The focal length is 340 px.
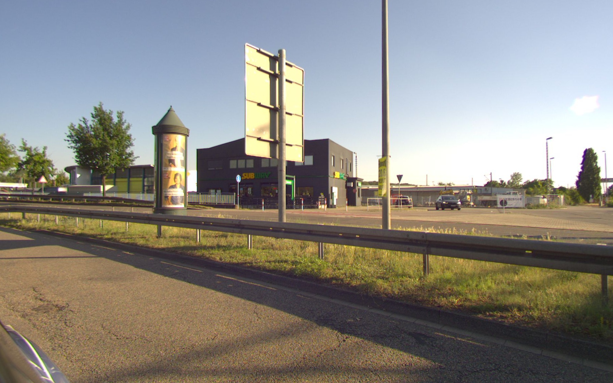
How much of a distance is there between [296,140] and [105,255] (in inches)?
241

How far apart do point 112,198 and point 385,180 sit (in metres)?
34.1

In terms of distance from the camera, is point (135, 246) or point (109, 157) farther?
point (109, 157)

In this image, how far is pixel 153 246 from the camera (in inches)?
333

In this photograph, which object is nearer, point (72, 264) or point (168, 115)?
point (72, 264)

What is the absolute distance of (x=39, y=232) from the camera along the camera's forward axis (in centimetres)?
1285

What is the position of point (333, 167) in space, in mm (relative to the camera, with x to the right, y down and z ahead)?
(3071, -2721, 38618)

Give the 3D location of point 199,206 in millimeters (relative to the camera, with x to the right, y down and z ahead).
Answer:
(-10072, 1390, 32049)

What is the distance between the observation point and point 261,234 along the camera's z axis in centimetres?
680

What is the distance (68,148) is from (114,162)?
421 cm

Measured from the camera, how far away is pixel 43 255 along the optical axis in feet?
27.7

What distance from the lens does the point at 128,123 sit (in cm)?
3549

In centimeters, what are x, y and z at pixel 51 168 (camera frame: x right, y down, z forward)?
(-3110, -272, 4134)

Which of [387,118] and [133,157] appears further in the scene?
[133,157]

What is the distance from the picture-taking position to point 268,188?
45.2 meters

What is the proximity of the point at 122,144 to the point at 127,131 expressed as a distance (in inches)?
70.7

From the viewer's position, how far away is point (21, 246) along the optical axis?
10045mm

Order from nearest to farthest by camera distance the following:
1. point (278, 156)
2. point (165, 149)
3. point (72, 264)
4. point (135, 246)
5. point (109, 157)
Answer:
point (72, 264), point (135, 246), point (278, 156), point (165, 149), point (109, 157)

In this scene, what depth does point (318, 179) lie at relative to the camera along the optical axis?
36996 mm

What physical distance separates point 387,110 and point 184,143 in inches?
457

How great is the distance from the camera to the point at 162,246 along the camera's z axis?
853cm

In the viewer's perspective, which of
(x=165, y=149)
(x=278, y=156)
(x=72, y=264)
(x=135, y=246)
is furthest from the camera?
(x=165, y=149)

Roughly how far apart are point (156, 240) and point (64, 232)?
4924mm
